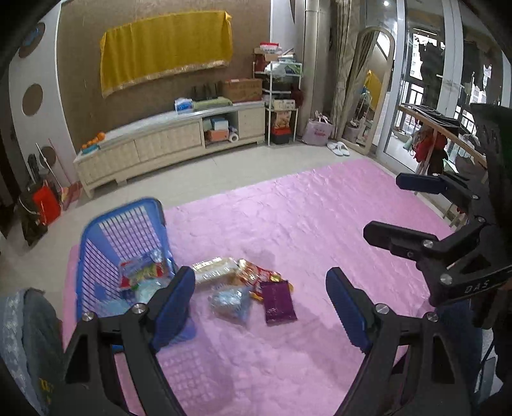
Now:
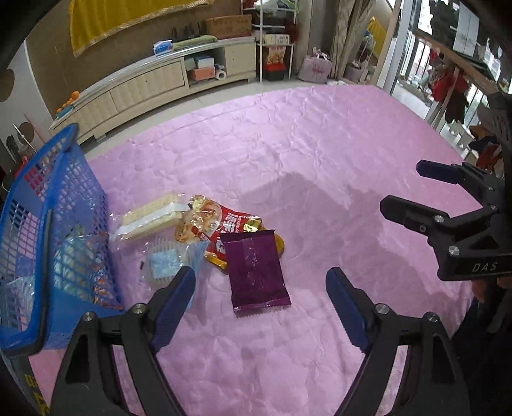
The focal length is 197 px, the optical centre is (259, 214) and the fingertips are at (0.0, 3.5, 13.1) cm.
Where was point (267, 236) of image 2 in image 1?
[284, 283]
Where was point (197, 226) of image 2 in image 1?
[243, 277]
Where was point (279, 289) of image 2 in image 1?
[291, 311]
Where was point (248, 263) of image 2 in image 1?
[274, 298]
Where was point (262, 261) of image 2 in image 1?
[282, 296]
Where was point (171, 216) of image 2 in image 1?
[228, 271]
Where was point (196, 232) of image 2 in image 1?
[243, 280]
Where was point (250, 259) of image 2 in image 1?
[275, 295]
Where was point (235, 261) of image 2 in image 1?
[267, 297]
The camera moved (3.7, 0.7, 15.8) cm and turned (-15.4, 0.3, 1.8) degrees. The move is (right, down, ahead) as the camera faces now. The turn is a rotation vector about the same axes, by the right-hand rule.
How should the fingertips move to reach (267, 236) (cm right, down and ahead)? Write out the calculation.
Match in image 1: (284, 283)
Lens distortion: too large to triangulate
Depth ≈ 18.5 cm
Right of the camera = (x - centre x) · depth / focal length = (267 - 259) · 18.5 / 197 = 0.8 cm
Down from the camera = (y - centre y) · depth / focal length = (236 - 214) · 18.5 / 197 = 2.1 cm
Offset = (right, down, depth) - fingertips = (0.8, 2.1, 18.5) - (0.0, 3.5, 13.1) = (0.8, -1.4, 5.4) cm
If I closed now, would that point be between the fingertips? no
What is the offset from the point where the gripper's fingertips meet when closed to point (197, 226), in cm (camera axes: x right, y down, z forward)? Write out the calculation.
Match in image 1: (243, 277)
Lens distortion: small
Corrected for the turn = (243, 277) rotated by (15.4, -0.3, -1.8) degrees = (244, 223)
Parallax in x = 244 - 197 = 47 px
Pixels from centre = 244 - 259 = -15 px
Depth = (focal length · move right - pixels from centre · move ahead) / parallax = (197 · 3.7 - (-15) · 15.8) / 47 = (728.9 - (-237)) / 47 = 965.9 / 47 = 20.6 cm
Right of the camera ≈ -6.7 cm
Down from the camera ≈ 1.2 cm
Offset = (right, down, depth) - fingertips = (-6.7, 1.2, 20.6) - (0.0, 3.5, 13.1) = (-6.7, -2.3, 7.5) cm
If I closed now, would that point be between the fingertips? no
